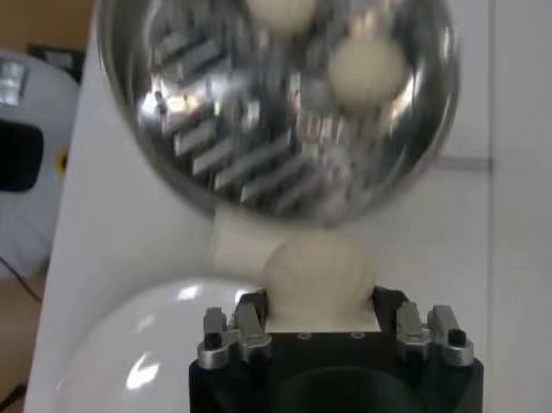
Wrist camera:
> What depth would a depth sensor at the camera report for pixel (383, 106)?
~14.3 inches
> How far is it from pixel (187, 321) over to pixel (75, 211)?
~7.5 inches
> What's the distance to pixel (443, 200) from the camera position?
~20.9 inches
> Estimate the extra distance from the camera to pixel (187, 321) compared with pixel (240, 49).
~3.2 inches
